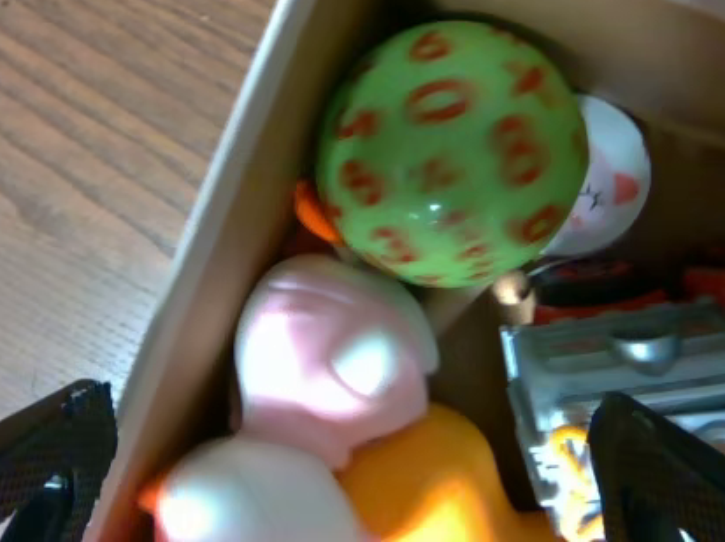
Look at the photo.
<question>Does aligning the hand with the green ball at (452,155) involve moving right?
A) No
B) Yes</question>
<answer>B) Yes</answer>
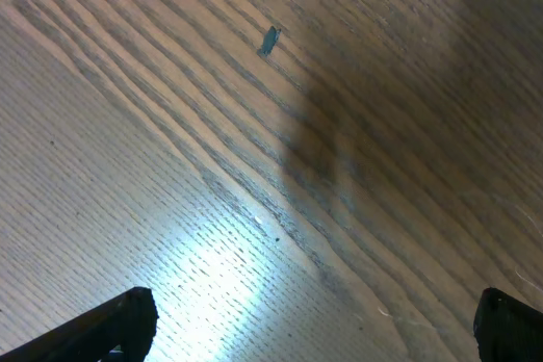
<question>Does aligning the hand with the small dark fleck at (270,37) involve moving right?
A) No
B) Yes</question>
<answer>A) No</answer>
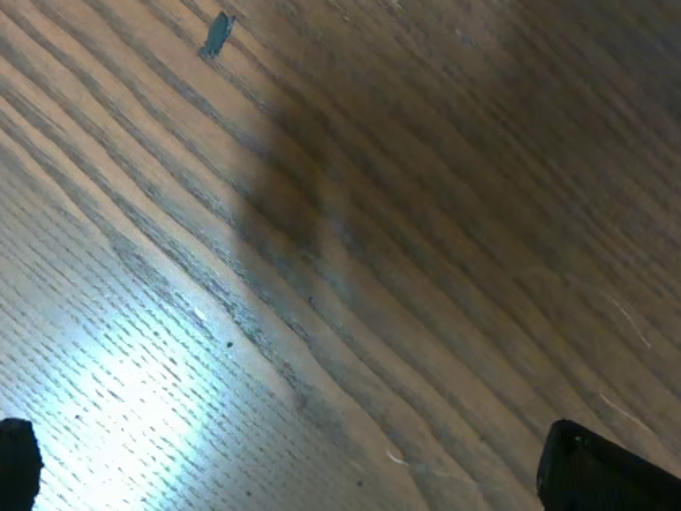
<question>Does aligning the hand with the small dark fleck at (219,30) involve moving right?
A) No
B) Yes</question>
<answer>A) No</answer>
